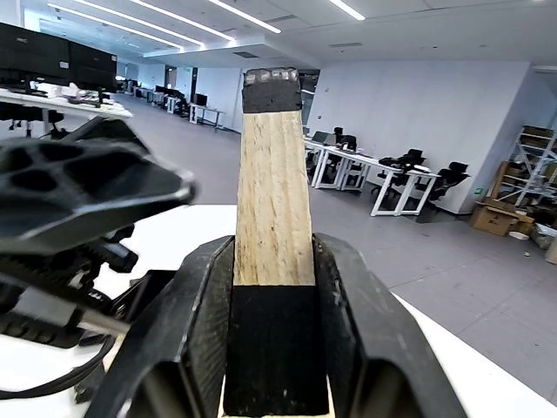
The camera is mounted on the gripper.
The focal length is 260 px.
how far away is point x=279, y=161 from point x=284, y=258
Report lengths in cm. 3.9
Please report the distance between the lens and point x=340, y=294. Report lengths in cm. 6.2
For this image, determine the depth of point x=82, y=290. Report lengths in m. 0.114
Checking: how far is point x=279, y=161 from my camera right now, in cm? 10.3
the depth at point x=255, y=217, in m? 0.094
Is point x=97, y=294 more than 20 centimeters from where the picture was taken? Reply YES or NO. NO.
